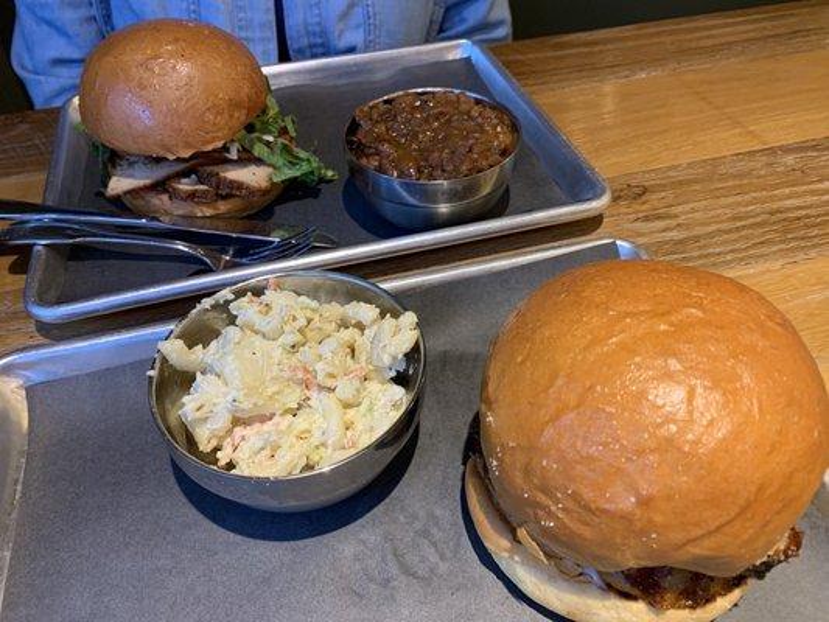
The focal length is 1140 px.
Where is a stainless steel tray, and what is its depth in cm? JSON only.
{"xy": [333, 204], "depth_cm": 64.1}
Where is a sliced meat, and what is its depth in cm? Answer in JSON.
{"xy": [694, 582], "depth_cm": 44.4}
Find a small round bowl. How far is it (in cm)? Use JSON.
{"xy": [302, 482], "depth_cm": 46.3}
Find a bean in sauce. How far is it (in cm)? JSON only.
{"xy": [431, 136], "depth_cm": 61.9}
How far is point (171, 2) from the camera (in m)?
0.72
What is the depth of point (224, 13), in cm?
72.1
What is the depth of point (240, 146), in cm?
62.5
